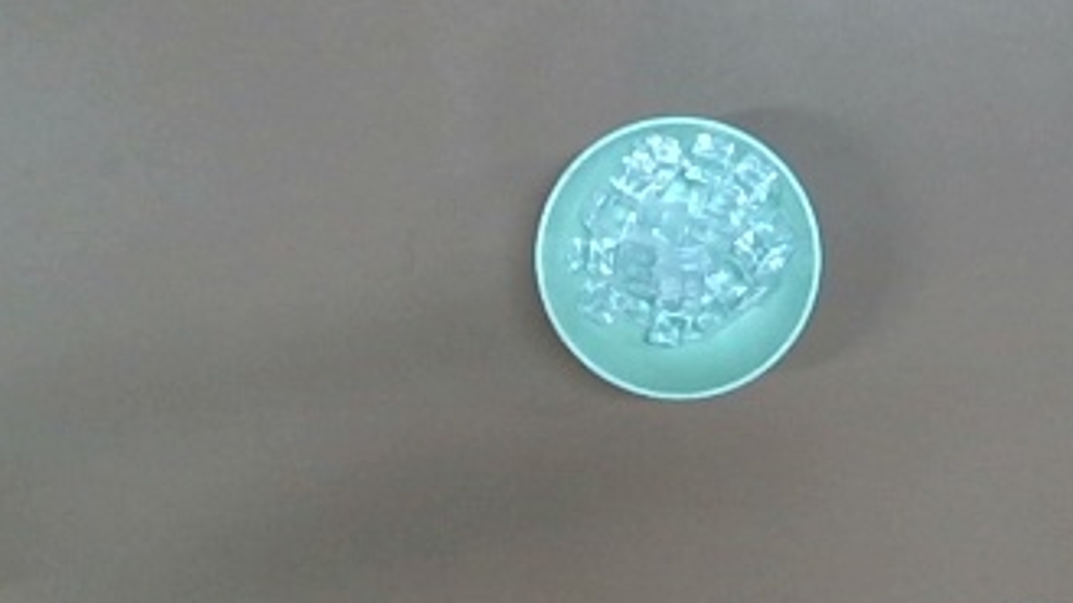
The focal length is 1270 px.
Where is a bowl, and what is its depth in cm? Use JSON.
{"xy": [569, 317], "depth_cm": 62.5}
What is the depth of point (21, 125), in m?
0.655
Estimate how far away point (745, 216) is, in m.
0.625
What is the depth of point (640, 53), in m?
0.644
